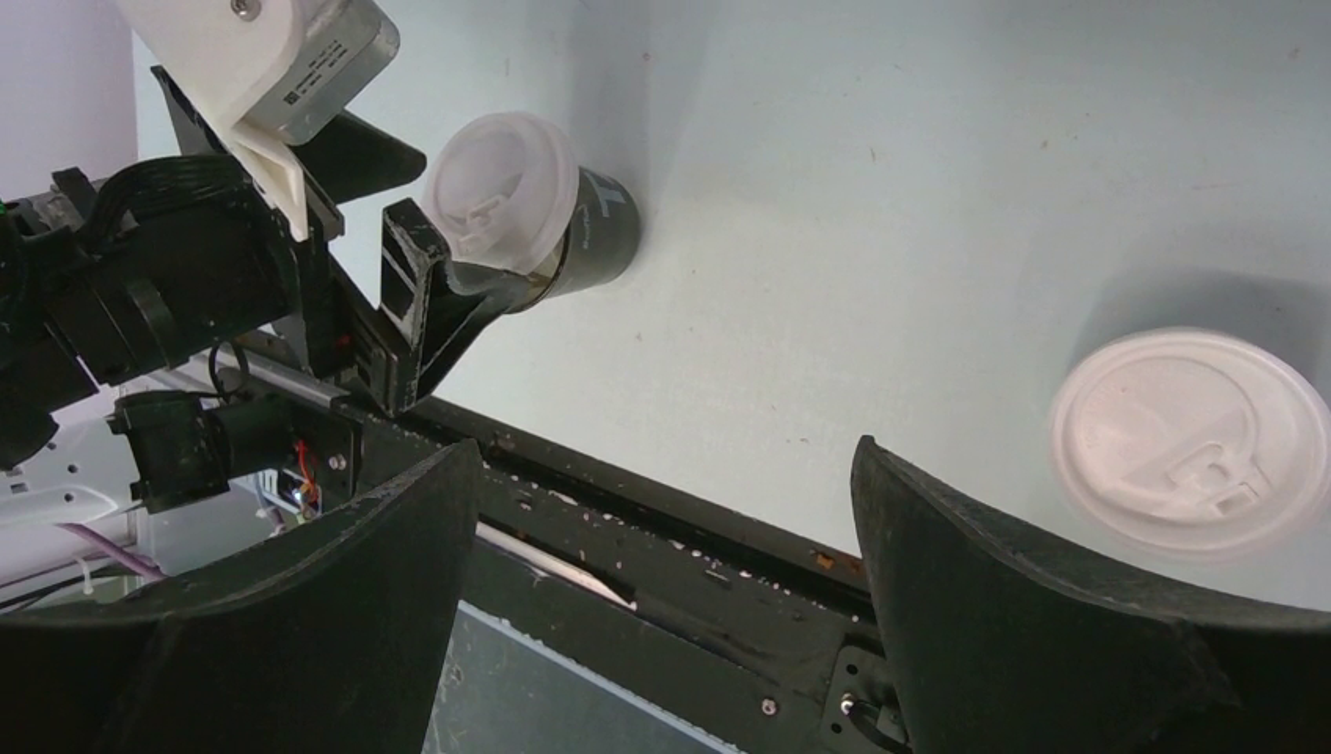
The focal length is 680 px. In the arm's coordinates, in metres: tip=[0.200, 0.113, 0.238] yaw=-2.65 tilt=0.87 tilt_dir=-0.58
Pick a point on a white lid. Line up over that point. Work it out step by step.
White lid: pixel (1190, 417)
Spot straight below the gripper: (886, 348)
Offset right in the picture ≈ 0.124 m
Offset up in the picture ≈ -0.015 m
Picture right, in the arm's axes = (cos(yaw), sin(yaw)) = (cos(-2.65), sin(-2.65)) = (-0.882, -0.472)
Picture up, in the arm's axes = (-sin(yaw), cos(yaw)) = (0.472, -0.882)
Move = offset right * picture right + offset up * picture up = 0.124 * (-0.882, -0.472) + (-0.015) * (0.472, -0.882) = (-0.116, -0.045) m
New position = tip + move = (0.200, 0.113) + (-0.116, -0.045) = (0.084, 0.068) m
Length of the move = sqrt((-0.116)^2 + (-0.045)^2) = 0.124 m
Lined up already (within 0.02 m)? 0.124 >= 0.02, so no
